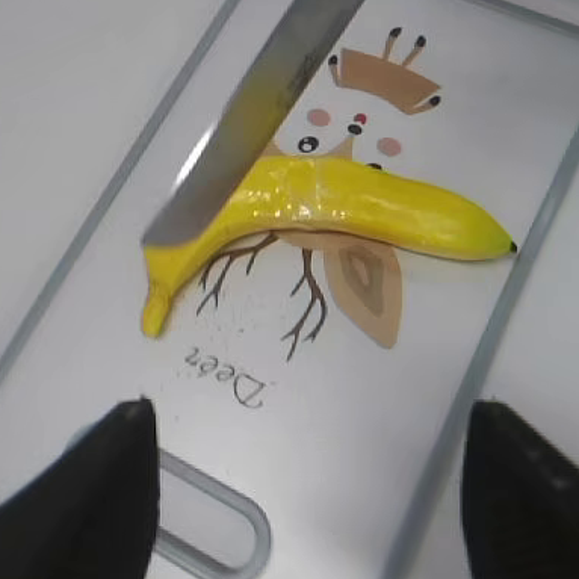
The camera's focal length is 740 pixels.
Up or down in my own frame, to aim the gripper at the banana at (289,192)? down
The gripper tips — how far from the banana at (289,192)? 250 mm
